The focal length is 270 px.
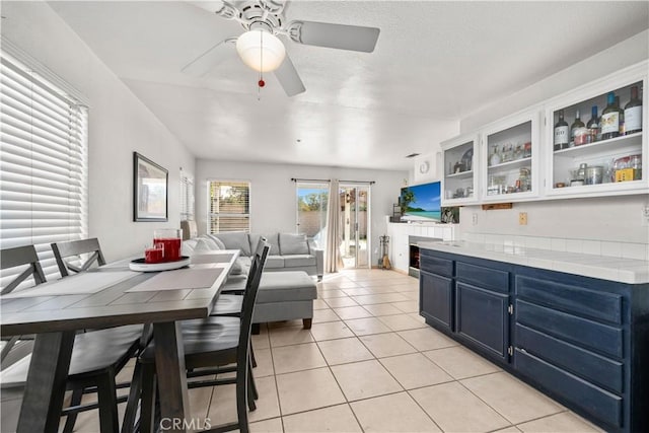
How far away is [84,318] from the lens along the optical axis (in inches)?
31.6

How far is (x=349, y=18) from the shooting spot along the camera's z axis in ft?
5.30

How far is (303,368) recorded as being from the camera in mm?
2123

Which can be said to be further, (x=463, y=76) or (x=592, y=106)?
(x=463, y=76)

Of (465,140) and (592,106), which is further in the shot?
(465,140)

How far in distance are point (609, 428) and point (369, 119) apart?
3.14 meters

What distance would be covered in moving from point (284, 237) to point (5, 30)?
4610 millimetres

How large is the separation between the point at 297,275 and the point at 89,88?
2503 millimetres

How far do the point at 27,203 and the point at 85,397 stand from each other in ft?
4.47

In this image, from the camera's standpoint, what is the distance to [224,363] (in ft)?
4.25

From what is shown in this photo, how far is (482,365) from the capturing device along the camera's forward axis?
2.16 m

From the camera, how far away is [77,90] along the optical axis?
70.2 inches

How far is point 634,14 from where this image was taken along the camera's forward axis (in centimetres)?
160

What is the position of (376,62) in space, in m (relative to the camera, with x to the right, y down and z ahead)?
(0.40, -1.19, 2.07)

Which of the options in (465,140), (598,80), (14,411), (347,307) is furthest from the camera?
(347,307)

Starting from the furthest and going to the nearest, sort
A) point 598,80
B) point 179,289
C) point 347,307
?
point 347,307, point 598,80, point 179,289

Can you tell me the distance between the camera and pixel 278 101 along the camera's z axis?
111 inches

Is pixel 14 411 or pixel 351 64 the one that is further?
pixel 351 64

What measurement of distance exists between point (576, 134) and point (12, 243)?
3.56 meters

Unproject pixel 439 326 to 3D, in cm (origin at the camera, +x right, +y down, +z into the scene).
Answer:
(115, 110, 268)

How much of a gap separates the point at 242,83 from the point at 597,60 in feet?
9.16

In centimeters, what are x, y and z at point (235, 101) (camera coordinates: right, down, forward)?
(-93, -120, 280)

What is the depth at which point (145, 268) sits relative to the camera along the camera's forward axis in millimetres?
1456
